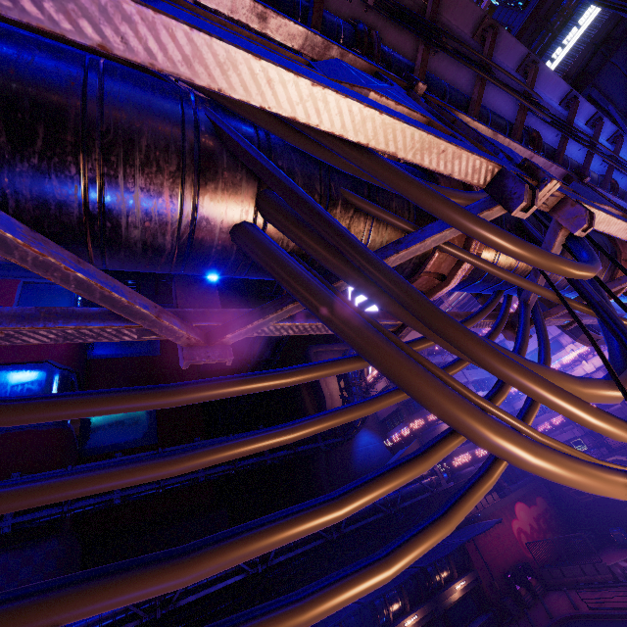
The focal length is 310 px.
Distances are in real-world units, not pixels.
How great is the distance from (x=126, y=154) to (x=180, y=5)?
1.20 meters

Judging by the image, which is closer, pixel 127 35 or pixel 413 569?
pixel 127 35

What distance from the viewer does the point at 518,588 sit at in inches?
912

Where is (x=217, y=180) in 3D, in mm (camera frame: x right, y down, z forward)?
(-615, -855, 2020)

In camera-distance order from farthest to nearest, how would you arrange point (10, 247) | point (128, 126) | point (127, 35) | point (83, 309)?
1. point (83, 309)
2. point (128, 126)
3. point (10, 247)
4. point (127, 35)

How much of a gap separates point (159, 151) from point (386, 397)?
91.7 inches

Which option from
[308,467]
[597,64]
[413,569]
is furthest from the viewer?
[308,467]

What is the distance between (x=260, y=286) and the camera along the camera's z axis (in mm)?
70500

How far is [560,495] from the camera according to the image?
101 feet

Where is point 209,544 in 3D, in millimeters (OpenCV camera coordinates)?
(-414, 916, 1244)

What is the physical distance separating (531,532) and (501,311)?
3417cm

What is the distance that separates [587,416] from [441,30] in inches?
226

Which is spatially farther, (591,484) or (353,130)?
(591,484)

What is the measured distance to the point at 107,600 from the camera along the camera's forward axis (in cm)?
104

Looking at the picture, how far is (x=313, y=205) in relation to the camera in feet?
5.84

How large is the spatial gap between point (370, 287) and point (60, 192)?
183cm

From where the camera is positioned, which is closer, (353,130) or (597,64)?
(353,130)

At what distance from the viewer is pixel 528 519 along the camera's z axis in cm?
2834

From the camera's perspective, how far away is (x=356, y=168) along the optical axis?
2211 millimetres

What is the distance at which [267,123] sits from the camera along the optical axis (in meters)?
2.09

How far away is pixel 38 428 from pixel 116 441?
9.23 meters

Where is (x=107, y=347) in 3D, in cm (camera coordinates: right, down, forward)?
(-2323, 381, 3531)

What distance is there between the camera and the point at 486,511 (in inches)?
1059
